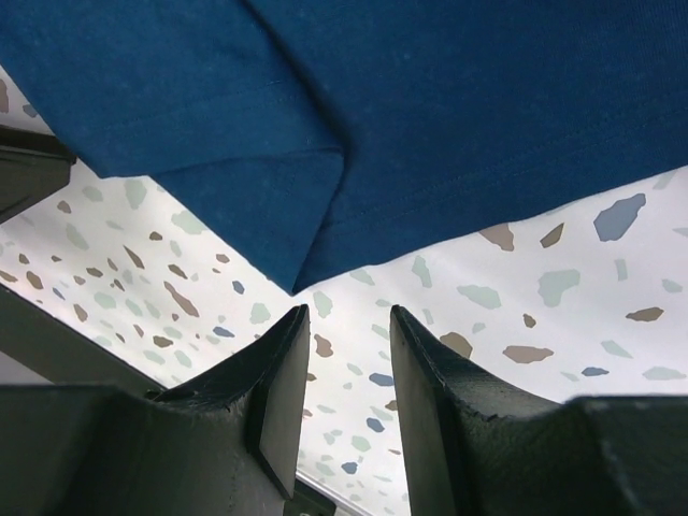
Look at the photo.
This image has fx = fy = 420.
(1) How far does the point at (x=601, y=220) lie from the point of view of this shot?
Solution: around 158 mm
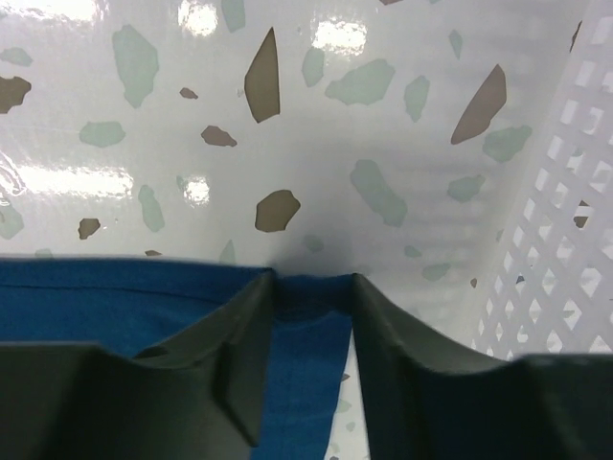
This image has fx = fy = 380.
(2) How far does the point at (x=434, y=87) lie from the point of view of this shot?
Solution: around 123 mm
